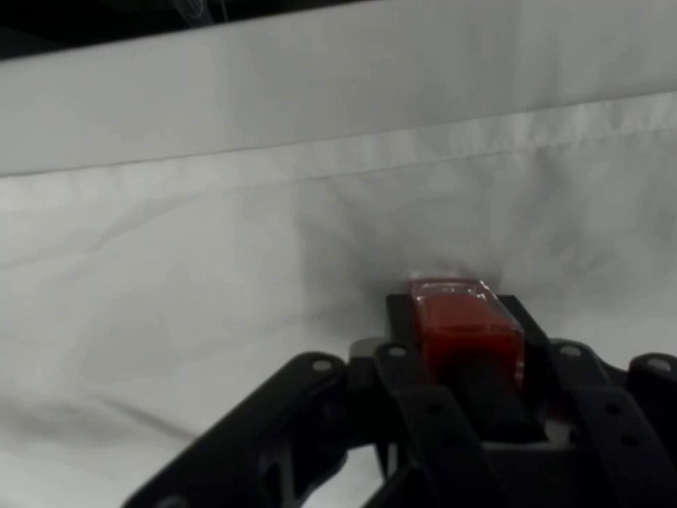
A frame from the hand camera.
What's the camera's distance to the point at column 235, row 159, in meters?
0.166
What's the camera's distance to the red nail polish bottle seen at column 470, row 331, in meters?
0.134
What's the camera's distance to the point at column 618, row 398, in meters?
0.099
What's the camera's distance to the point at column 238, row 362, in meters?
0.184
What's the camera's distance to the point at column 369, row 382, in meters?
0.121
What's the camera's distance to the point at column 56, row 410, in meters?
0.189
